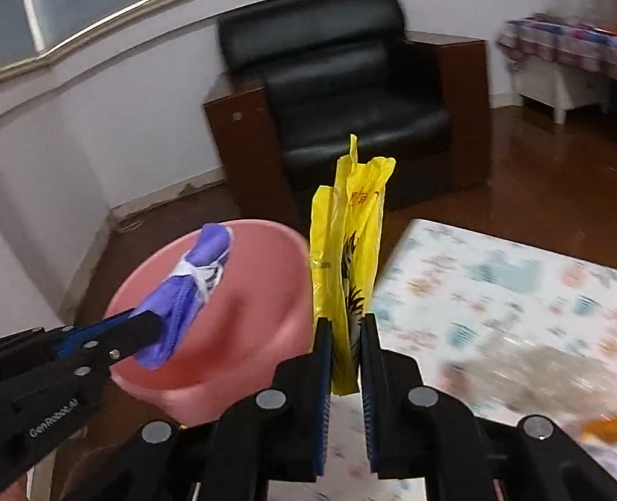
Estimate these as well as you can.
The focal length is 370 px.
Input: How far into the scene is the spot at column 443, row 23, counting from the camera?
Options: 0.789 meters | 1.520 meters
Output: 1.520 meters
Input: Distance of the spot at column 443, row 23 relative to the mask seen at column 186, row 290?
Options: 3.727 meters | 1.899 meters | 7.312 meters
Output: 1.899 meters
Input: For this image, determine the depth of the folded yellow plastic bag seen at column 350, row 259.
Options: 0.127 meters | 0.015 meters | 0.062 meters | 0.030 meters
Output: 0.127 meters
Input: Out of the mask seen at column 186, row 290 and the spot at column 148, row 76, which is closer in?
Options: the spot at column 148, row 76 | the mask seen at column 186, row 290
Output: the mask seen at column 186, row 290
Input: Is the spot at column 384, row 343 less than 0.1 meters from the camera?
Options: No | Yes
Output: No
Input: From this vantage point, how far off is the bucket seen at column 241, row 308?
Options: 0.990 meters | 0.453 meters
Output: 0.453 meters
